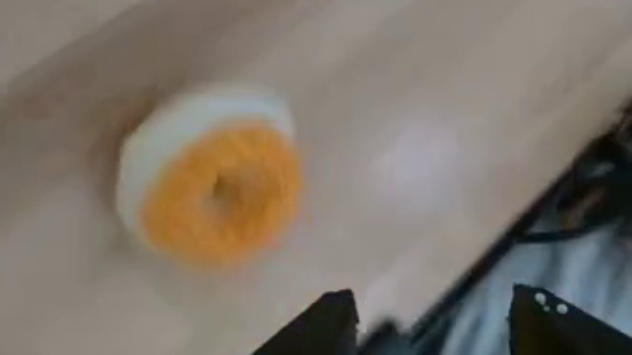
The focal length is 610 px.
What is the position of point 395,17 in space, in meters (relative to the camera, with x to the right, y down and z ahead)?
(0.027, -0.054, 0.206)

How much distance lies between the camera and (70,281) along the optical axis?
0.167m

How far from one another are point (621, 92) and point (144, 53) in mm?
296

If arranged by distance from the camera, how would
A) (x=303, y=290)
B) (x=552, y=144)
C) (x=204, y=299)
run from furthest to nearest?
(x=552, y=144), (x=303, y=290), (x=204, y=299)

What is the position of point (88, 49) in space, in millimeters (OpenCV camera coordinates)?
(-52, -30, 147)

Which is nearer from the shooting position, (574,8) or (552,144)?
(574,8)

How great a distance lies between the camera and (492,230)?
0.309 meters

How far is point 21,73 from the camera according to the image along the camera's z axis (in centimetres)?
13.9

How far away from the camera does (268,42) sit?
0.581 ft

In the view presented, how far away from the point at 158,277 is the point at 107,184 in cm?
3.6

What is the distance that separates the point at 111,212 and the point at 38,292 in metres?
0.027

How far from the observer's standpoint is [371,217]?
24.0cm

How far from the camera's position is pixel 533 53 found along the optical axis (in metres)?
0.269

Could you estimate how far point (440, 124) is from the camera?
0.804ft

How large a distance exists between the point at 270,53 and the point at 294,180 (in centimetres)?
4.0

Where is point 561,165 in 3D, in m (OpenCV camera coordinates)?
(0.140, -0.007, 0.332)

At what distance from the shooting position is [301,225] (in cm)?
21.7

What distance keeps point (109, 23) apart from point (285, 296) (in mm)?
118

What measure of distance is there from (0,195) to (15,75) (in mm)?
29

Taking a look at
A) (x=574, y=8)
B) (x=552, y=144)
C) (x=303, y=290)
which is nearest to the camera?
(x=303, y=290)

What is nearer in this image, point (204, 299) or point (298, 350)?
point (298, 350)

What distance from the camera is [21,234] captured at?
153mm

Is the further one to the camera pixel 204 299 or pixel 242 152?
pixel 204 299
